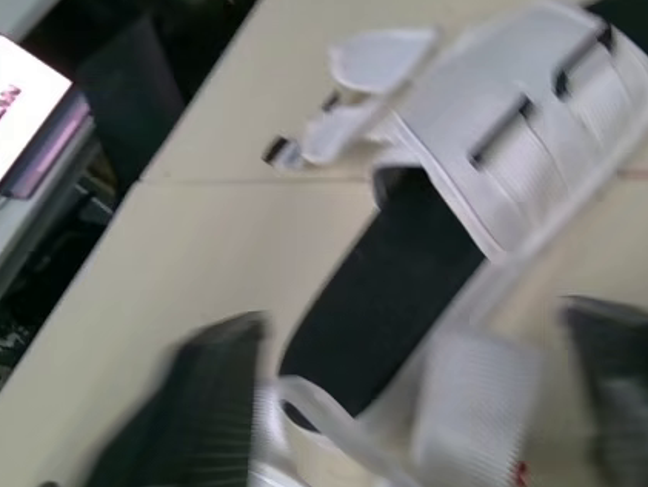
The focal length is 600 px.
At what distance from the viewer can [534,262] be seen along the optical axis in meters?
0.238

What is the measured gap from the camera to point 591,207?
0.238 meters

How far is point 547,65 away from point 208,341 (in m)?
0.206

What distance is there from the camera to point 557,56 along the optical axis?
0.243 meters

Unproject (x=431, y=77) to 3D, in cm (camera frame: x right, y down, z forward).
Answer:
(5.1, -7.8, 28.8)

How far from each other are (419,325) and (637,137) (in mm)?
115

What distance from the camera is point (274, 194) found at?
1.514 feet

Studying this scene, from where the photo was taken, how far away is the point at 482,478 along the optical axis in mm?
185

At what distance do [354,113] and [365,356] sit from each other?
18.1cm

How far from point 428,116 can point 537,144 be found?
5.4 centimetres

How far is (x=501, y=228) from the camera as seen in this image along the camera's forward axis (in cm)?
22.9

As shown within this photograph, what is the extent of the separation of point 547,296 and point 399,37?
237mm

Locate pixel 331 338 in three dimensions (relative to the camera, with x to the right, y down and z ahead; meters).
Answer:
(0.004, 0.045, 0.284)

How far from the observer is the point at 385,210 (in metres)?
0.306

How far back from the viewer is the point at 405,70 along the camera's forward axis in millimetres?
378

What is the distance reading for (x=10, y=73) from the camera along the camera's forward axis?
53.59 inches

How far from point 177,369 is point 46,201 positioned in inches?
51.14

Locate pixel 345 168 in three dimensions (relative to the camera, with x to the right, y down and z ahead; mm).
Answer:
(15, -50, 411)
